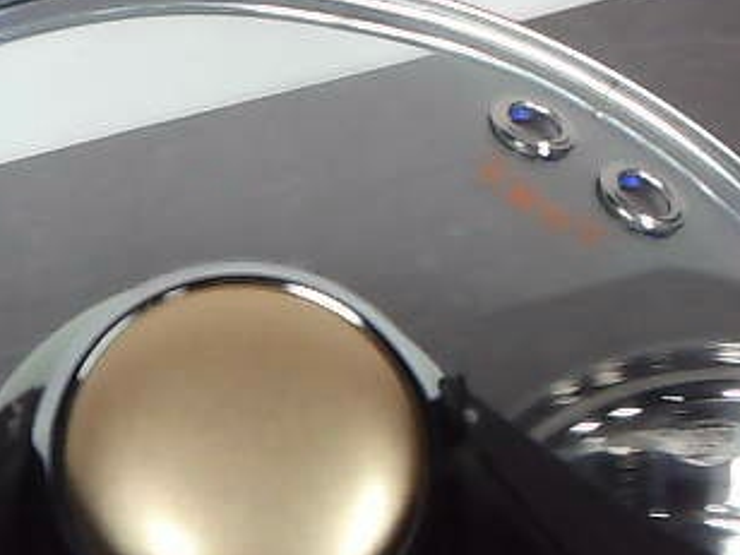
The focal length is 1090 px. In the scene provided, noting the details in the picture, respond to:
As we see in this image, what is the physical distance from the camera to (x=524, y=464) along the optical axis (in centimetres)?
11.0

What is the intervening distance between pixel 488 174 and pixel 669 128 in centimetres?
55.9

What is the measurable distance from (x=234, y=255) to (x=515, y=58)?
21.03 inches

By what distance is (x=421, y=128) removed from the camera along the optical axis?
80.5cm

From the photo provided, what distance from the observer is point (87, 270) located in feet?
2.413

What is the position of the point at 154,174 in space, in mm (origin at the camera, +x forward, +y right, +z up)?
(805, -161, 77)

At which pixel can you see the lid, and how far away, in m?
(176, 99), 0.845 m

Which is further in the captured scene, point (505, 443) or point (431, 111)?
point (431, 111)

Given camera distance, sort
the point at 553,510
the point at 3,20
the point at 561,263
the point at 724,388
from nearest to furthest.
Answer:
the point at 553,510
the point at 3,20
the point at 724,388
the point at 561,263

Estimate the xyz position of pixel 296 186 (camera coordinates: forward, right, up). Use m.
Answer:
(0.773, -0.052, 0.065)

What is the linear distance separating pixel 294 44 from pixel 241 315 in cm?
75.6

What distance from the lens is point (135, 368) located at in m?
0.110

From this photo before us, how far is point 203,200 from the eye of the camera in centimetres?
77.5

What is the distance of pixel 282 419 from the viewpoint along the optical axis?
10.8cm

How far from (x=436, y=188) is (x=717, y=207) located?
556 mm

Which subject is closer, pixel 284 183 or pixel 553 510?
pixel 553 510

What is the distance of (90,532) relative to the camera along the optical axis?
0.101 m

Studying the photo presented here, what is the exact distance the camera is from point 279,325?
0.377 feet
